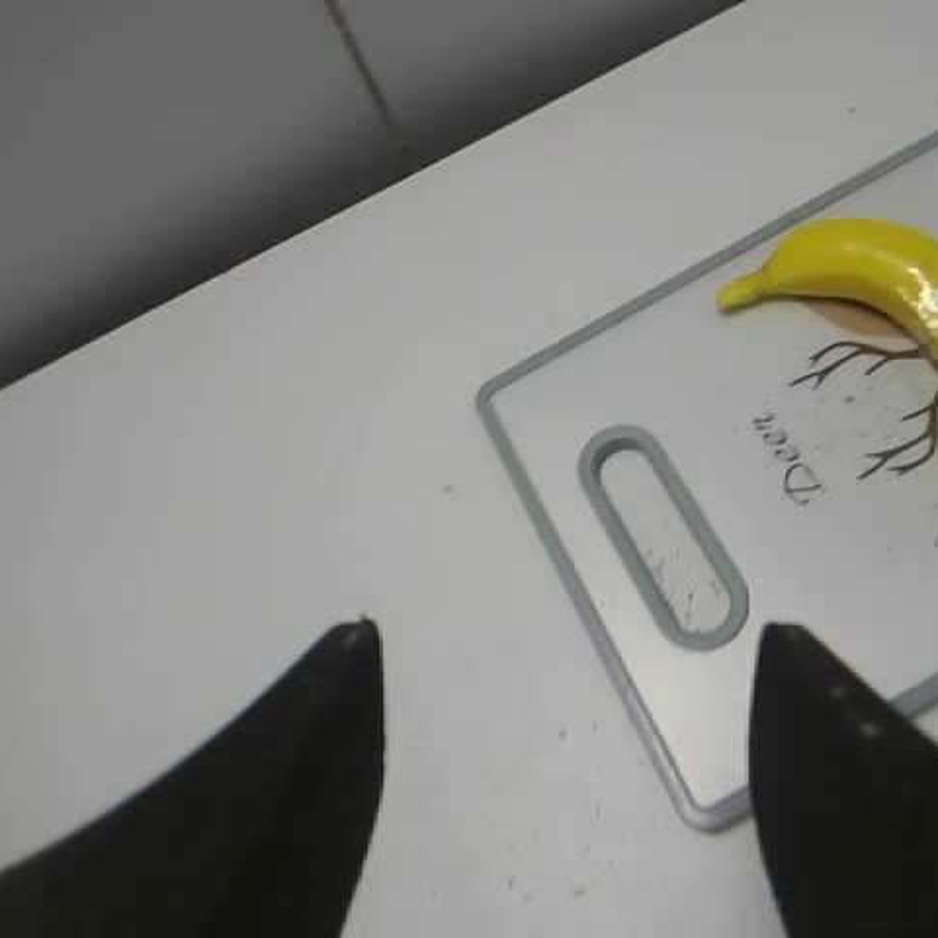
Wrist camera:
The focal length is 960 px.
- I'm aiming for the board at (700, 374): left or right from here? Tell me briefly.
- From what I can see, right.
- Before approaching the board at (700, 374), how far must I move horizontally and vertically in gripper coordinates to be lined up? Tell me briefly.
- Go 7.1 centimeters to the right and 6.2 centimeters down.
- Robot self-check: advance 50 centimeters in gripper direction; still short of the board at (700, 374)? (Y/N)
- N
